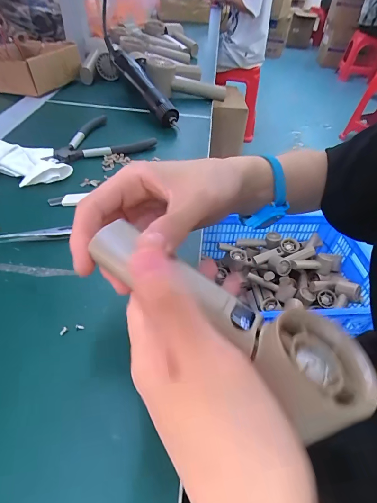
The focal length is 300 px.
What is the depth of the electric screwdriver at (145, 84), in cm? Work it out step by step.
Edge pixels: (112, 47), (174, 125)
Physical size across the line of sight ~ 17.5 cm
Size in pixels = sqrt((174 - 112)**2 + (125 - 47)**2) = 100 px
Depth = focal length * physical size / size in pixels = 300 * 17.5 / 100 = 52.5 cm
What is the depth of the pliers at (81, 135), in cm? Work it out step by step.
Edge pixels: (42, 158), (156, 142)
Physical size across the line of sight ~ 16.7 cm
Size in pixels = sqrt((156 - 42)**2 + (158 - 142)**2) = 115 px
Depth = focal length * physical size / size in pixels = 300 * 16.7 / 115 = 43.6 cm
